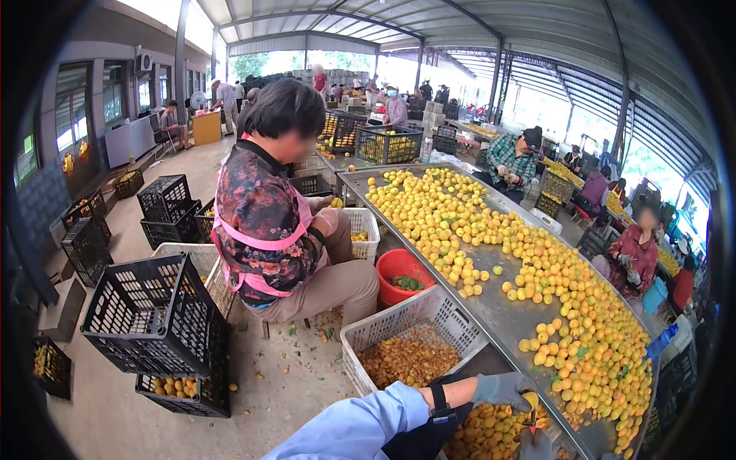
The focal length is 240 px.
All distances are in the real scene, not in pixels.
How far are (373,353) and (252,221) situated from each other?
0.774 metres

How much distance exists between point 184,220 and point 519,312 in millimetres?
2002

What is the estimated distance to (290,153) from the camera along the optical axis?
24.35 inches

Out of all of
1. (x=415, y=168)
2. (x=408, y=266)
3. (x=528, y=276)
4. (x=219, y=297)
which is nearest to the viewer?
(x=528, y=276)

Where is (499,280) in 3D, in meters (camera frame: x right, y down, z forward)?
(0.568, 0.152, 0.882)

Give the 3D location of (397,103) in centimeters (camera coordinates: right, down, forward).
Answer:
(44.9, -204.8, 298.5)

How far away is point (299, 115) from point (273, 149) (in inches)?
4.67

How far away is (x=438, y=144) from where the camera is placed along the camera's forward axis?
160.77 inches

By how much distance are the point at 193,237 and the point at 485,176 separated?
2504mm

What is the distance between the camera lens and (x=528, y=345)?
593 mm

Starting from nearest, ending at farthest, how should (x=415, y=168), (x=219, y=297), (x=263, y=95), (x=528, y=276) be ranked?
(x=263, y=95), (x=528, y=276), (x=219, y=297), (x=415, y=168)

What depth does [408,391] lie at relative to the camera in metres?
0.351

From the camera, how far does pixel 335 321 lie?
112.5 cm

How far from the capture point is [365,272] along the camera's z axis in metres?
0.780

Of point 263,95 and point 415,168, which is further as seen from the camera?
point 415,168

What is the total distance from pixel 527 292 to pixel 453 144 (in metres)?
3.682

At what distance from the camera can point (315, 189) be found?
1.830 m

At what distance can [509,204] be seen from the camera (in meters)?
1.479

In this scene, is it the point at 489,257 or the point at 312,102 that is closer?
the point at 312,102

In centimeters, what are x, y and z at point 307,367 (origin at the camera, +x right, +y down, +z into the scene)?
(-26.0, 54.5, 91.7)

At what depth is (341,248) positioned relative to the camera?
1091 millimetres

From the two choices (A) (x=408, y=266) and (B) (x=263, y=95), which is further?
(A) (x=408, y=266)

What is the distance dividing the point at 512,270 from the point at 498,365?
0.492 metres
